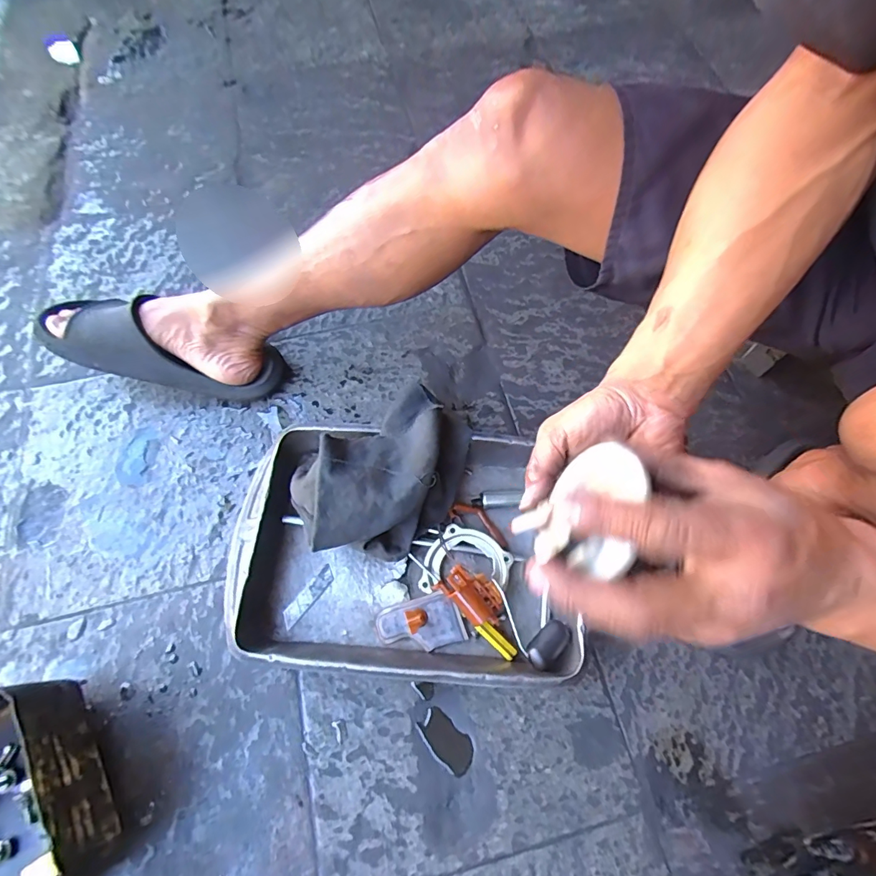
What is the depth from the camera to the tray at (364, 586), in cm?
47.4
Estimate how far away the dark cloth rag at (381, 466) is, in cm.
47.6
